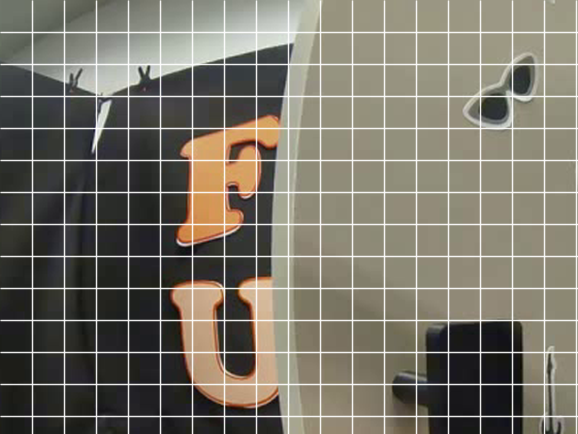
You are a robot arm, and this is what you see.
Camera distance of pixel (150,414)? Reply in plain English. 97.5 centimetres or so.
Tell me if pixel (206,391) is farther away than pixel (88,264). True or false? false
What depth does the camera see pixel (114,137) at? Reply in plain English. That's 124.9 centimetres.
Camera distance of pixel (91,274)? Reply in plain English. It's 111.1 centimetres away.
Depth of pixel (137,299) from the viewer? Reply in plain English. It's roughly 106.1 centimetres from the lens.
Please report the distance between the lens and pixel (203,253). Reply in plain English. The camera is 100.1 centimetres from pixel (203,253).
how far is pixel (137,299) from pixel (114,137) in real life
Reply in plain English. I'd say 52.0 centimetres.
